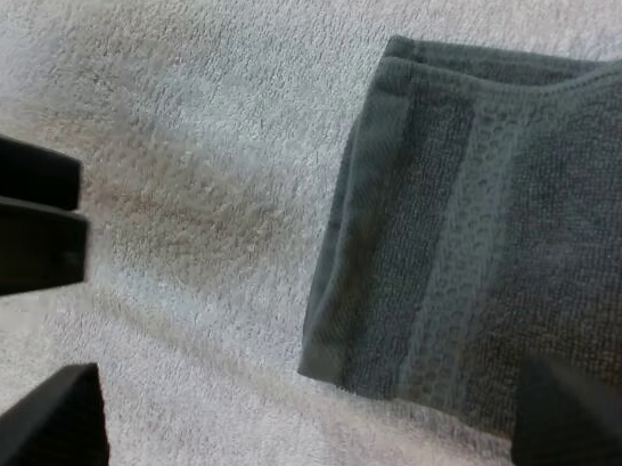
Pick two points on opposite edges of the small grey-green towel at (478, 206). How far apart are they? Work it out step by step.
Physical size ≈ 15.8 cm
Edge pixels: (456, 413), (495, 51)
Size in the image = √((495 − 456)² + (413 − 51)²) = 364 px
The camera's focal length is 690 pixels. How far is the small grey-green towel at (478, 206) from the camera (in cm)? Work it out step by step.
Depth = focal length × physical size ÷ size in the image = 690 × 15.8 ÷ 364 = 30.0 cm
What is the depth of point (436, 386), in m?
0.289
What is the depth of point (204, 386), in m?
0.355
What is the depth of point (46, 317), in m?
0.411
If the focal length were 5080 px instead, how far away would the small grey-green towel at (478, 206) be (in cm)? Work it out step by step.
Depth = focal length × physical size ÷ size in the image = 5080 × 15.8 ÷ 364 = 220.5 cm
